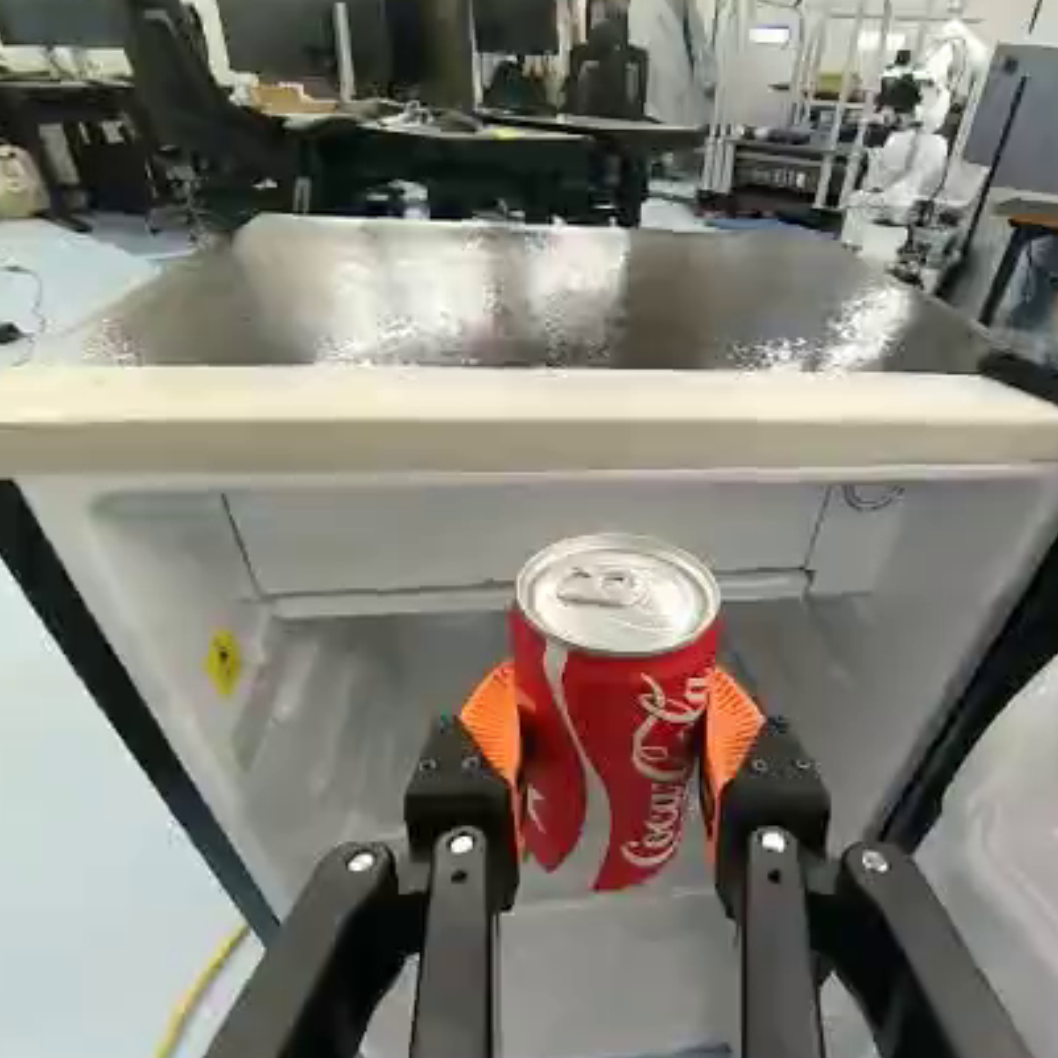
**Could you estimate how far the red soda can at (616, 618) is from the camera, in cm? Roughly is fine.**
16 cm

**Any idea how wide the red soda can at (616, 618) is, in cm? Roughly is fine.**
5 cm

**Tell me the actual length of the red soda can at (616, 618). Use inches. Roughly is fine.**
4 in

